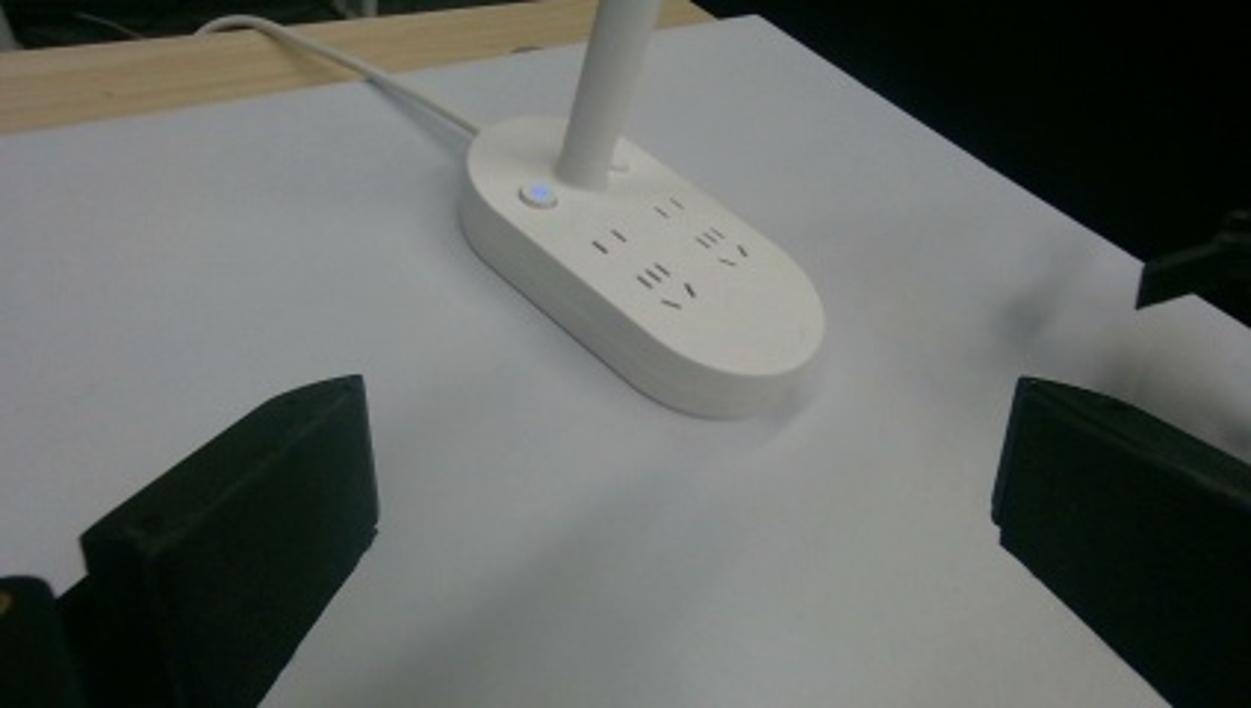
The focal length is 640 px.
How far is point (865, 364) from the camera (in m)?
0.314
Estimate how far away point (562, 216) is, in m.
0.268
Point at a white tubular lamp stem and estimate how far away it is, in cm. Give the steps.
Pixel: (606, 122)
Edges: (579, 82), (630, 97)
Span in the image = √((630 − 579)² + (97 − 82)²) = 53 px
True span ≈ 2.1 cm
Distance = focal length × true span ÷ span in the image = 640 × 2.1 ÷ 53 = 25.4 cm
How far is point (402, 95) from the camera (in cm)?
34.2
